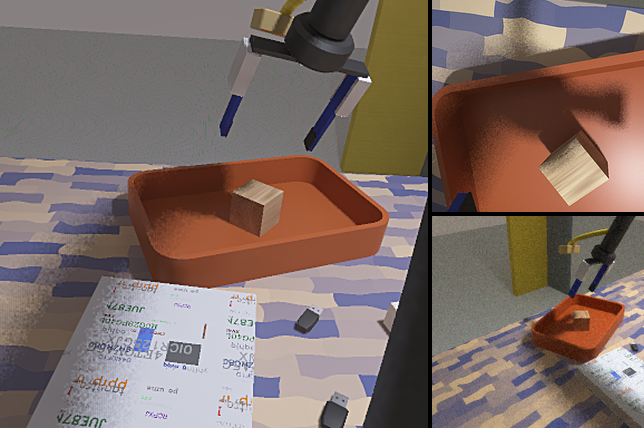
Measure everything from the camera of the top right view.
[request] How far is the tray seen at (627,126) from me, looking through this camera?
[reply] approximately 0.201 m
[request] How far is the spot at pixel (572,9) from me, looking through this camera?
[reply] approximately 0.218 m
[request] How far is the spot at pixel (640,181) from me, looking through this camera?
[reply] approximately 0.198 m
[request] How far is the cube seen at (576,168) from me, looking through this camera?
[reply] approximately 0.173 m
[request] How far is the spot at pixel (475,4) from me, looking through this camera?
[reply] approximately 0.256 m
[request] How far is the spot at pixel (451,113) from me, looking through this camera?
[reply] approximately 0.250 m
